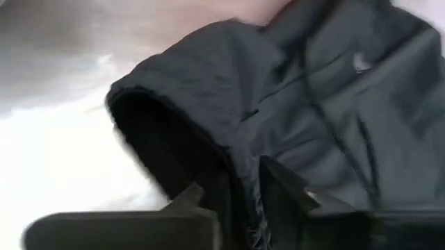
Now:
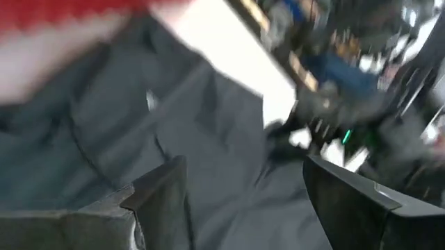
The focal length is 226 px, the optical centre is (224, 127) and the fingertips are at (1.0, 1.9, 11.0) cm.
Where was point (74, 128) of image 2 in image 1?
[304, 68]
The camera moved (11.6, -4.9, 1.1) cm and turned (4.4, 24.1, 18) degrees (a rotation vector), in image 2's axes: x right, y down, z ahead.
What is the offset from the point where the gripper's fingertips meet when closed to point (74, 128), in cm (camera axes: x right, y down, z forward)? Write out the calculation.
In image 1: (304, 68)
Lens distortion: small
With the camera's turn undone = (304, 68) rotated by (-4.4, -24.1, -18) degrees = (189, 82)
Parallax in x = 189 - 74 = 115 px
Pixels from centre = 189 - 224 = -35 px
Depth = (focal length * move right - pixels from centre * move ahead) / parallax = (226 * 11.6 - (-35) * 1.1) / 115 = (2621.6 - (-38.5)) / 115 = 2660.1 / 115 = 23.1 cm
Right of the camera: about -15.6 cm
Down from the camera: about 0.2 cm
From the fingertips = (right, down, depth) - fingertips = (-15.6, 0.2, 23.1) - (1.0, 1.9, 11.0) = (-16.6, -1.7, 12.1) cm
If I closed now, would that point be between the fingertips? no
